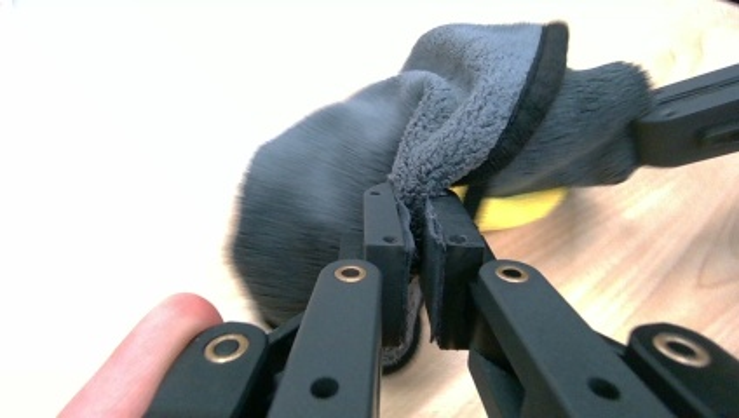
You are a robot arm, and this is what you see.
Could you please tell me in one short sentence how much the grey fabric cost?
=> I'm sorry, but I can't tell its price from the photo.
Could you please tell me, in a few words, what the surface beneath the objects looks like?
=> Light wood-grain surface
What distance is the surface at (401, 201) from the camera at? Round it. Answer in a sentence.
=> The camera sees the surface at (401, 201) at a depth of 11 centimeters.
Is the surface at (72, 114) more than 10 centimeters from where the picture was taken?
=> yes
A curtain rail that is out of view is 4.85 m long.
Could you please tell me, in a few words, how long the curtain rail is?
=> 4.85 m long
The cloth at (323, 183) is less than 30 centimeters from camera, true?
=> yes
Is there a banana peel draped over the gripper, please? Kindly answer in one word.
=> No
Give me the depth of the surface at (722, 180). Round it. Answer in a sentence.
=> From where the picture was taken, the surface at (722, 180) is about 22 centimeters away.
